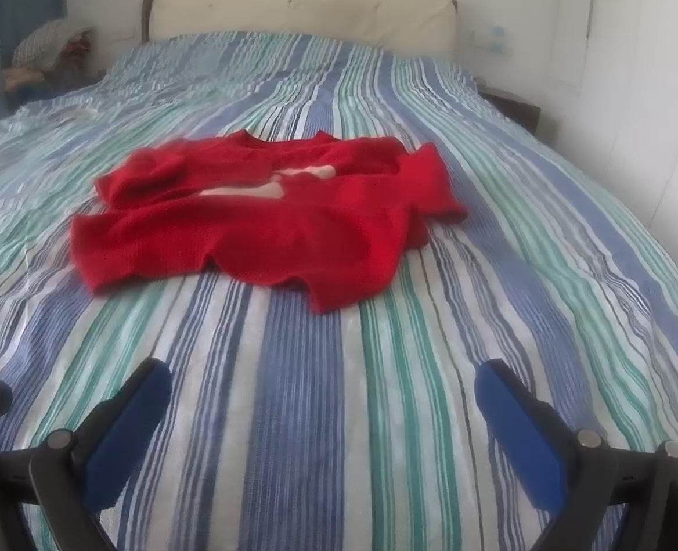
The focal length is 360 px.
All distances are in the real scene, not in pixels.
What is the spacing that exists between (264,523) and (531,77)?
227.0 cm

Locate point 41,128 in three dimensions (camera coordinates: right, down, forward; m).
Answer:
(-0.811, -0.397, 0.666)

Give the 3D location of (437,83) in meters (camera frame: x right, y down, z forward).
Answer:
(0.390, -0.732, 1.209)

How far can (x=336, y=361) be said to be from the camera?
0.751 feet

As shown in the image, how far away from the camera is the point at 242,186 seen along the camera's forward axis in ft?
1.329

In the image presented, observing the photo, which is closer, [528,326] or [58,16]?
[528,326]

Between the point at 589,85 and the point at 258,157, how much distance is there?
170.7cm

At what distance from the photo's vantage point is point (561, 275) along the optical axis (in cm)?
32.5

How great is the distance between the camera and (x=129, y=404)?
0.078m

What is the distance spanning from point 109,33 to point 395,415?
8.380 feet

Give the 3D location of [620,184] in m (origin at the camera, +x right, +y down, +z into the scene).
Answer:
(1.167, -0.354, 1.103)

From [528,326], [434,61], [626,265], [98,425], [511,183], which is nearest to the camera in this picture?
[98,425]

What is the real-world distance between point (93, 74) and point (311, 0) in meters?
1.539

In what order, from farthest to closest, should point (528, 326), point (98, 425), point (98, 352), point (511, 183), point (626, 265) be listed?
point (511, 183) > point (626, 265) > point (528, 326) > point (98, 352) > point (98, 425)

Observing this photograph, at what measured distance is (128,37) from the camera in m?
1.565

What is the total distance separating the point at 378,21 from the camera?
4.610 ft

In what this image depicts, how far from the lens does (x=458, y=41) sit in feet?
5.137

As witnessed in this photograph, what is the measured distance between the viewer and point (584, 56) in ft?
3.990

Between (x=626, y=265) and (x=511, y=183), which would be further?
(x=511, y=183)

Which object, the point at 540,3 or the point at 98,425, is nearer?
the point at 98,425

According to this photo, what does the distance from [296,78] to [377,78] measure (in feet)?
1.023

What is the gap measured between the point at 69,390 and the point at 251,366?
128mm

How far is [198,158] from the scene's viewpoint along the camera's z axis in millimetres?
432
